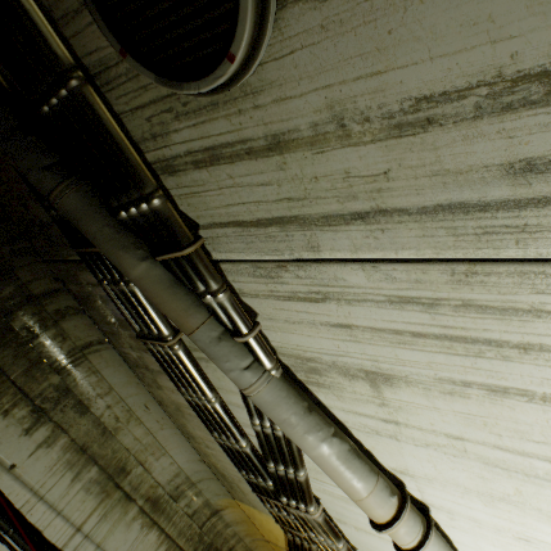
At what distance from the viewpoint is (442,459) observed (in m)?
2.36

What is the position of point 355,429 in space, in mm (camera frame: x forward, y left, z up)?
(2698, -529, -988)

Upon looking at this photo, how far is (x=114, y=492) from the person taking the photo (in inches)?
188

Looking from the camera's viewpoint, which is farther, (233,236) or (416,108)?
(233,236)

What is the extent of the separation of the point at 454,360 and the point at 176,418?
355cm

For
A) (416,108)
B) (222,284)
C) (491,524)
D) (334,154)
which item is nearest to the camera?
(416,108)

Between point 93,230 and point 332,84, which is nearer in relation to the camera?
point 332,84

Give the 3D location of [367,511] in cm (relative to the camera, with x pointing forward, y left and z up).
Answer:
(269, -60, -150)

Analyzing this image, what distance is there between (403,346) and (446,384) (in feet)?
0.92

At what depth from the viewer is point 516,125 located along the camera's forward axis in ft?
3.51

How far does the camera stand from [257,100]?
1.51m

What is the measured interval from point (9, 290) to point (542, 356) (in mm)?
4113

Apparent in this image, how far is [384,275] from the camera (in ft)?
5.61

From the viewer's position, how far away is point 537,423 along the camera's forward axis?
69.5 inches

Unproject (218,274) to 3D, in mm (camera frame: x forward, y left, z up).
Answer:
(2404, 310, 17)

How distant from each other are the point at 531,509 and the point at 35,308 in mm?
4127

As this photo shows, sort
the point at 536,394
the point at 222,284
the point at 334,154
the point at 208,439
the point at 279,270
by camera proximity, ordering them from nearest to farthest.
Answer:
the point at 334,154
the point at 536,394
the point at 279,270
the point at 222,284
the point at 208,439

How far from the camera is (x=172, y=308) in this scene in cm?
238

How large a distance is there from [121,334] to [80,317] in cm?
51

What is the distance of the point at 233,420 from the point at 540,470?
2.34 m

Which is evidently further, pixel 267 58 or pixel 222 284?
pixel 222 284

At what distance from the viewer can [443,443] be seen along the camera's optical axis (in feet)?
7.41

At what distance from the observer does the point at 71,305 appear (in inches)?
159
